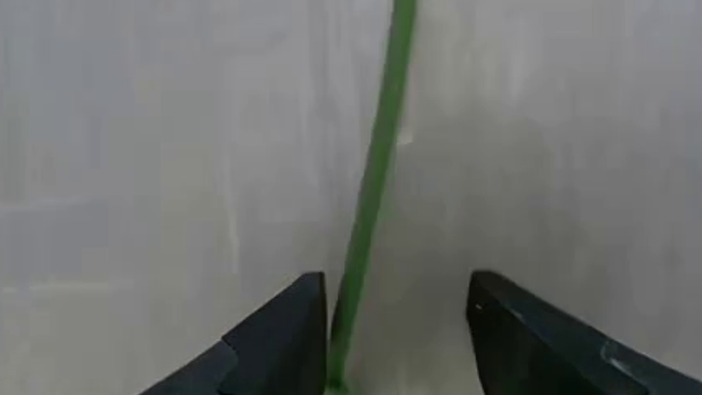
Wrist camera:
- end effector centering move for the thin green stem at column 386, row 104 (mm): left 3, then up 39
